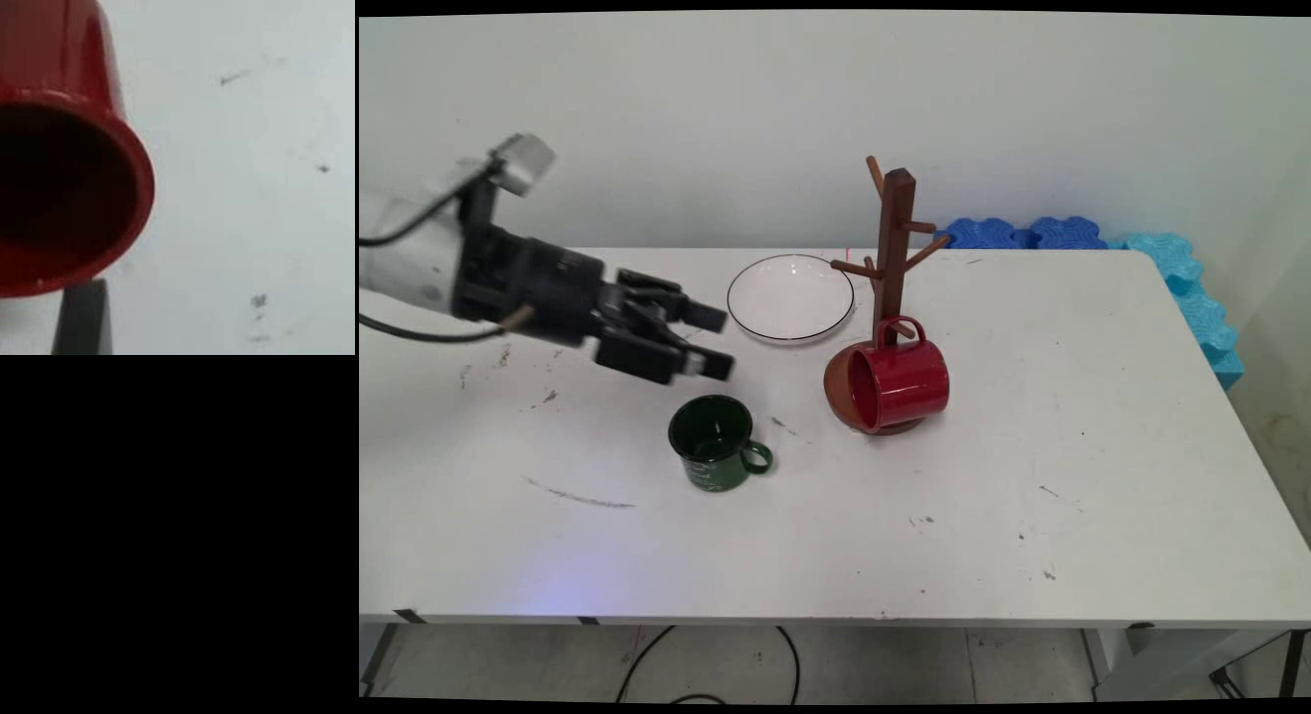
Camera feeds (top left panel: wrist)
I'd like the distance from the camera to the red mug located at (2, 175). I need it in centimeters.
The red mug located at (2, 175) sits about 43.6 centimeters away.
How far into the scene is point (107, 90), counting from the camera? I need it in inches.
The depth is 14.5 inches.
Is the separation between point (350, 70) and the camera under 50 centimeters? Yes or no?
No
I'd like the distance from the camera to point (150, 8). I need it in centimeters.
Somewhere near 61.0 centimeters.
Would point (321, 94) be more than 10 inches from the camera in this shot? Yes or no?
Yes
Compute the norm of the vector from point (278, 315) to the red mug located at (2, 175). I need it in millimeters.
My estimate is 143 millimeters.
